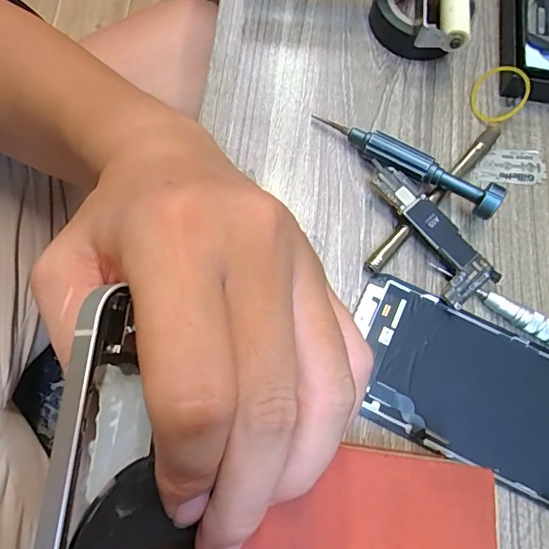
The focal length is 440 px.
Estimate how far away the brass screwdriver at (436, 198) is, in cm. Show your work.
Edges: (500, 125), (368, 271)
Real size parallel to the image plane ≈ 10.4 cm
Apparent size = √((500 − 368)² + (271 − 125)²) = 197 px
Distance = focal length × real size / apparent size = 440 × 10.4 / 197 = 23.2 cm
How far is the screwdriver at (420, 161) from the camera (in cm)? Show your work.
Edges: (314, 115), (499, 207)
Real size parallel to the image plane ≈ 10.8 cm
Apparent size = √((499 − 314)² + (207 − 115)²) = 207 px
Distance = focal length × real size / apparent size = 440 × 10.8 / 207 = 23.0 cm
